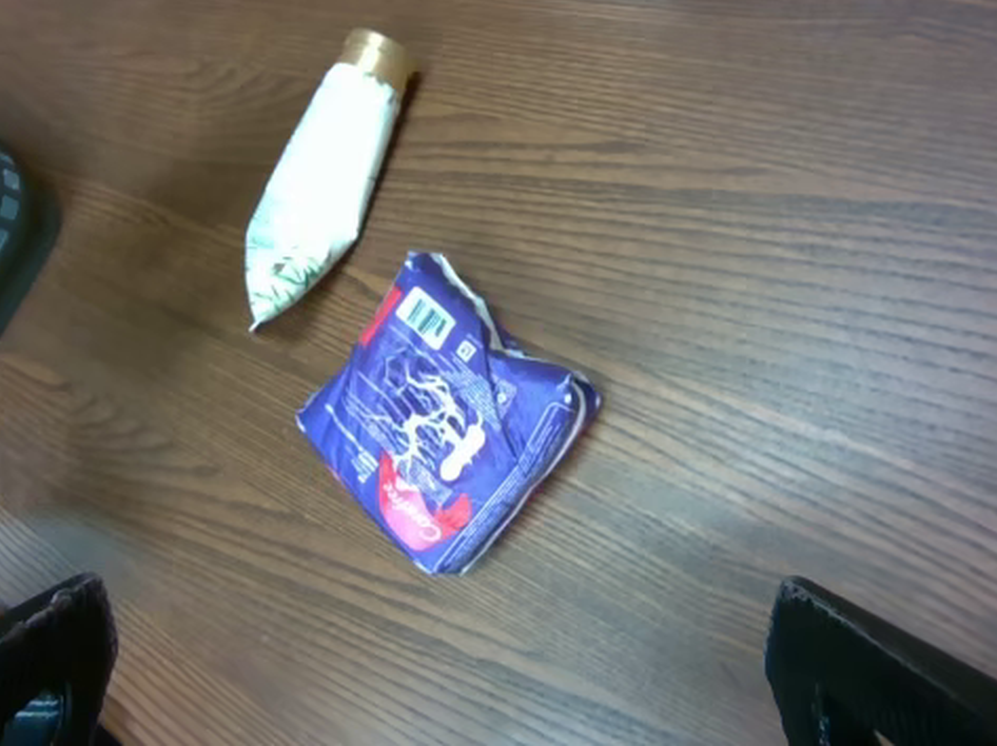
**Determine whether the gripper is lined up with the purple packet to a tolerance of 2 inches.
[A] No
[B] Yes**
[A] No

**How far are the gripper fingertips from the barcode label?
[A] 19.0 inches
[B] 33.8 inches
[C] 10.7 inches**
[C] 10.7 inches

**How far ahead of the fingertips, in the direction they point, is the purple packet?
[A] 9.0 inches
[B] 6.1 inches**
[A] 9.0 inches

